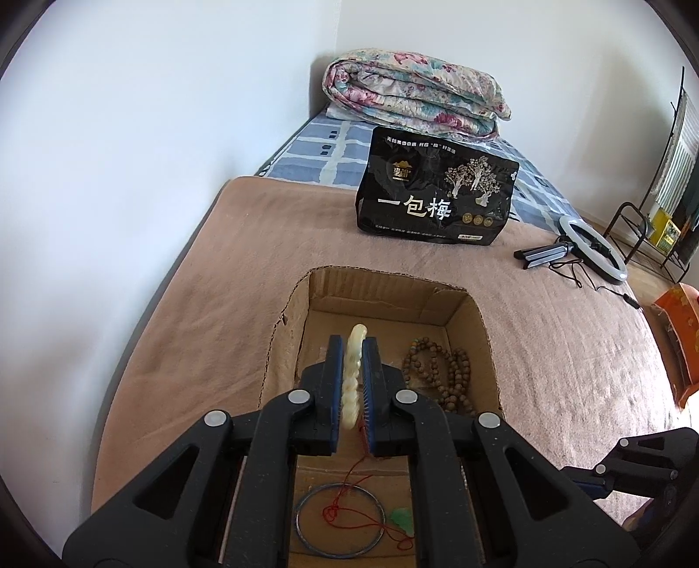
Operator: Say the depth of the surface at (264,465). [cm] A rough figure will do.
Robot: 5
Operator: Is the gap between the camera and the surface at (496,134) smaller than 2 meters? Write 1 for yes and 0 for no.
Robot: 1
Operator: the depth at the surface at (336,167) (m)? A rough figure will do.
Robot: 0.58
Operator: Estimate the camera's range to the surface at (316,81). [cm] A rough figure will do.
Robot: 85
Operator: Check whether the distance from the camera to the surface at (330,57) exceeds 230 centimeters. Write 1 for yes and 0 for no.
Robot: 0
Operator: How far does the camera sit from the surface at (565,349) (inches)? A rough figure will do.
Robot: 11
